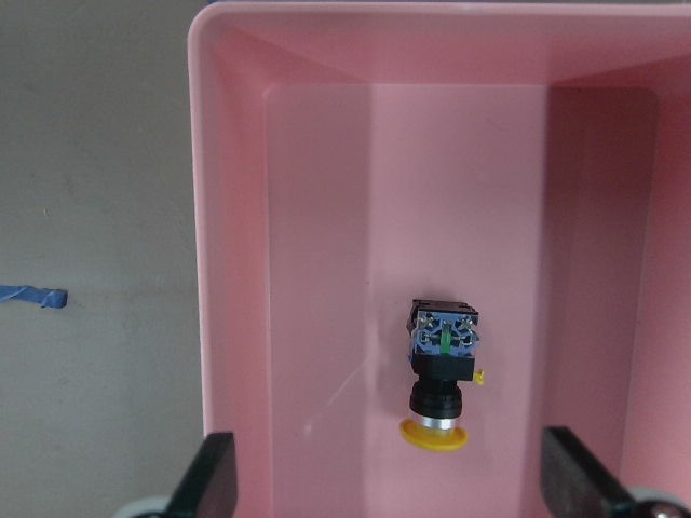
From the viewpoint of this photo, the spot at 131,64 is 27.5 centimeters away.
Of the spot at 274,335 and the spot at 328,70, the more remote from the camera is the spot at 274,335.
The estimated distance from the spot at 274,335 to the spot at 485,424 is 13.8 centimeters.
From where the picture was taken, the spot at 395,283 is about 29.0 centimeters away.
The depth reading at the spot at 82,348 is 30.1 centimeters.
